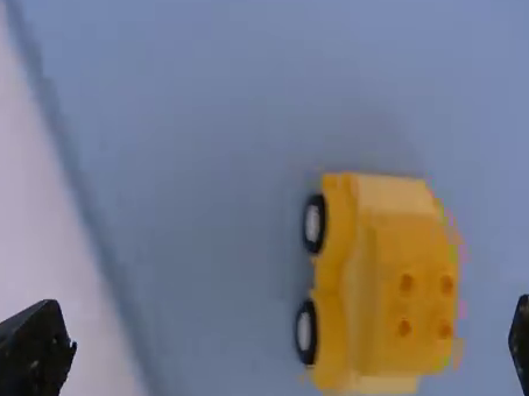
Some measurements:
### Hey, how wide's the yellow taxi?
5.9 cm wide.

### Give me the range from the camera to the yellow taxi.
It's roughly 17.0 cm from the lens.

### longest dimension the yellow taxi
Maybe 9.0 cm.

